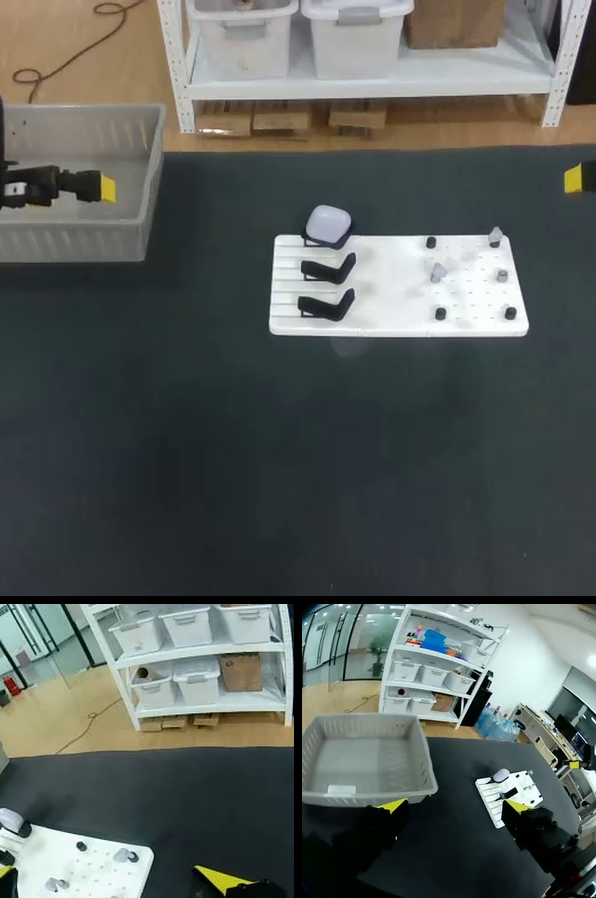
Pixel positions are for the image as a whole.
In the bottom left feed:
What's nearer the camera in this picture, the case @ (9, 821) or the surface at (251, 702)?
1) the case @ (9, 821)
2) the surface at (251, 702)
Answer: 1)
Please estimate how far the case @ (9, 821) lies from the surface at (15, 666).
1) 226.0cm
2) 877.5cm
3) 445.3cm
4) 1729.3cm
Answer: 3)
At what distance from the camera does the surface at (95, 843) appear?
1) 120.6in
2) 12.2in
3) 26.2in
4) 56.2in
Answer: 2)
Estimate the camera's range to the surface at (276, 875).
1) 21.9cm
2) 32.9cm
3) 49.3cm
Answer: 1)
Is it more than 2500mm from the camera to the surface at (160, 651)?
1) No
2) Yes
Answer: 1)
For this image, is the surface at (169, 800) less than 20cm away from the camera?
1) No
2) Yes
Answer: 1)
